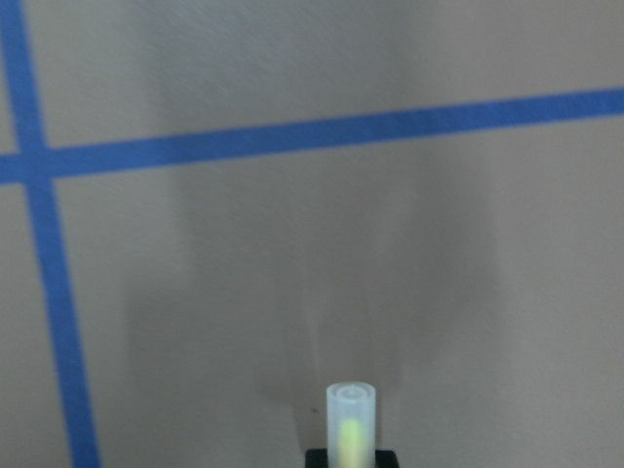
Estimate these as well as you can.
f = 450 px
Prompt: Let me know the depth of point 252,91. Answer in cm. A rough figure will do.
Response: 16 cm

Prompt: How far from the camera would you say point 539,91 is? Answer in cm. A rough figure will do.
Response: 17 cm

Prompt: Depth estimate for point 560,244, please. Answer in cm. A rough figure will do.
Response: 17 cm

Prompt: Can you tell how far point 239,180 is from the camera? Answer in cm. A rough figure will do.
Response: 16 cm

